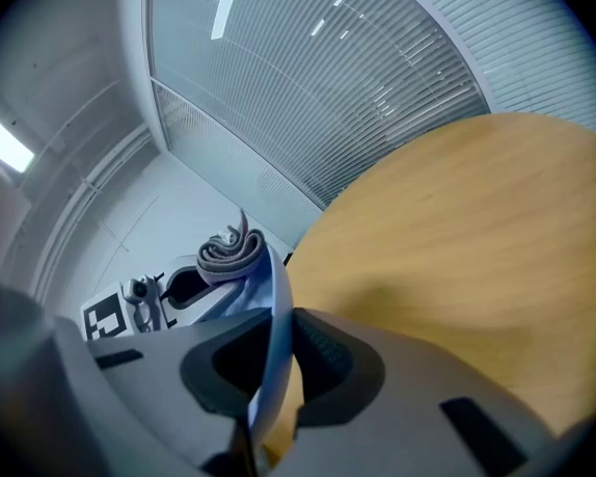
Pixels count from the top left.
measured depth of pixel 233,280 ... 6.6 inches.
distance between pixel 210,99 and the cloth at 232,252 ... 45.2 inches.
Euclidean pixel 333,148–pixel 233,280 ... 31.0 inches.
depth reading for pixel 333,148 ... 28.2 inches.
